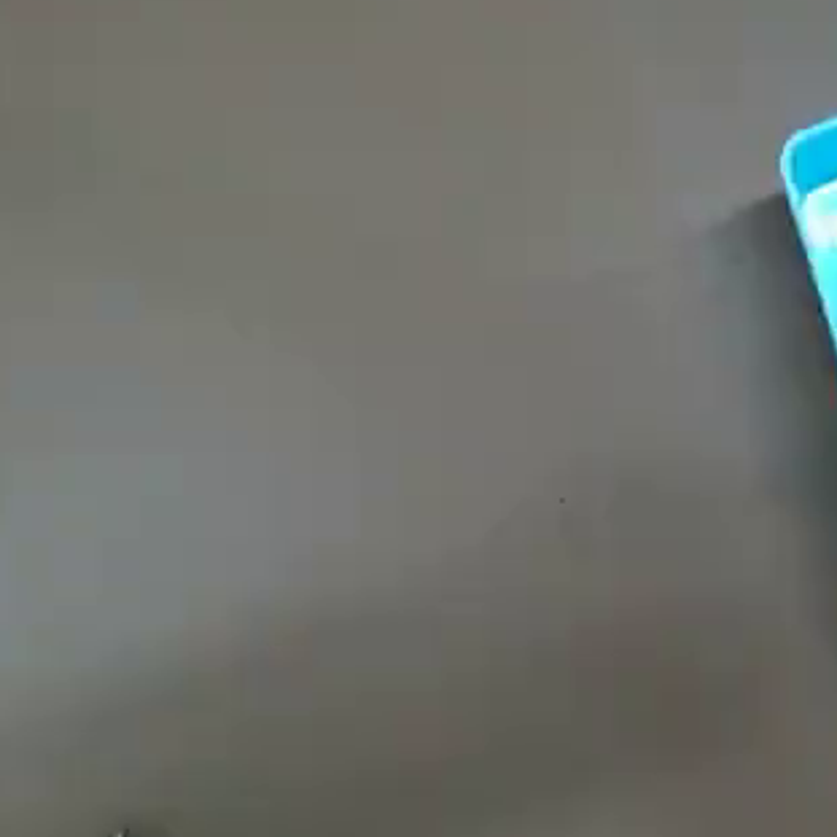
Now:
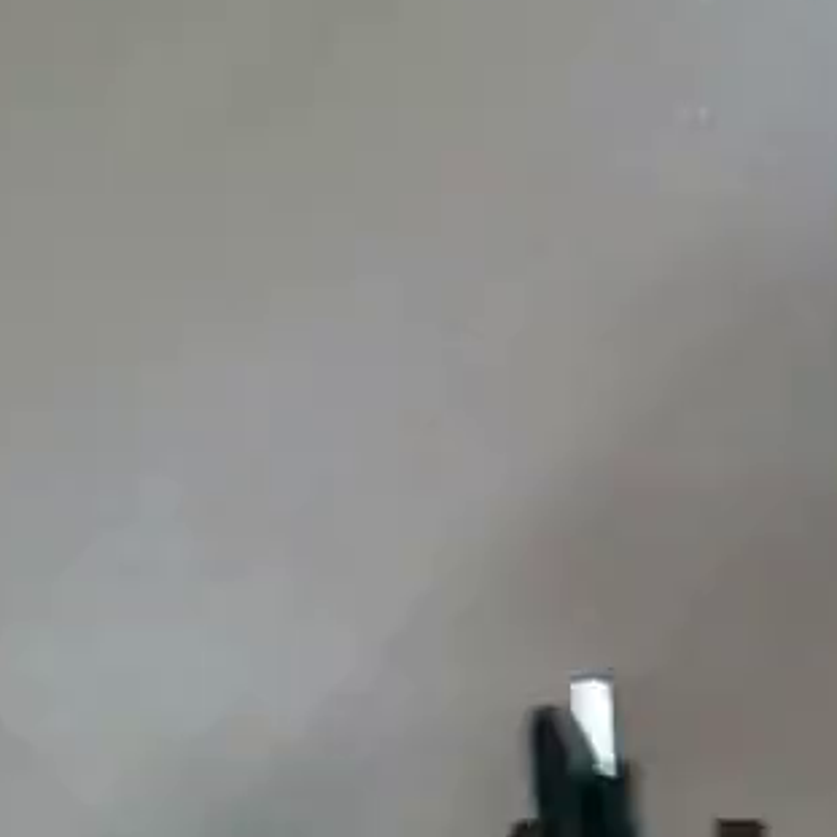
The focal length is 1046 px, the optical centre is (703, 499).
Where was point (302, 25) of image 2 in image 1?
[261, 464]
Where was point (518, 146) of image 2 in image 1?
[367, 581]
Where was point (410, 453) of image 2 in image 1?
[237, 730]
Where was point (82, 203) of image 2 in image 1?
[84, 507]
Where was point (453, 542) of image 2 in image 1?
[245, 792]
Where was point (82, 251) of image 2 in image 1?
[72, 534]
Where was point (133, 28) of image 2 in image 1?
[156, 424]
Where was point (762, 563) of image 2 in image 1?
out of view
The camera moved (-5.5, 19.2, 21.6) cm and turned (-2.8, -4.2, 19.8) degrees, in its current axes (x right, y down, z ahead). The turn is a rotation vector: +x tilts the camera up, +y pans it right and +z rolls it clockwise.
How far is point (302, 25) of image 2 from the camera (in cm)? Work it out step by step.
Same point in image 1: (261, 464)
Lens distortion: small
Corrected for the turn = (261, 464) rotated by (2.8, 4.2, -19.8) degrees = (353, 550)
Disparity in y = 550 - 25 = 525 px
Pixels from centre = 550 - 499 = 51 px
Depth = (focal length * move down - pixels from centre * move ahead) / disparity = (1046 * 19.2 - 51 * 21.6) / 525 = (20083.2 - 1101.6) / 525 = 18981.6 / 525 = 36.2 cm
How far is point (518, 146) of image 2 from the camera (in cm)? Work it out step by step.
Same point in image 1: (367, 581)
Lens distortion: small
Corrected for the turn = (367, 581) rotated by (2.8, 4.2, -19.8) degrees = (487, 623)
Disparity in y = 623 - 146 = 477 px
Pixels from centre = 623 - 499 = 124 px
Depth = (focal length * move down - pixels from centre * move ahead) / disparity = (1046 * 19.2 - 124 * 21.6) / 477 = (20083.2 - 2678.4) / 477 = 17404.8 / 477 = 36.5 cm
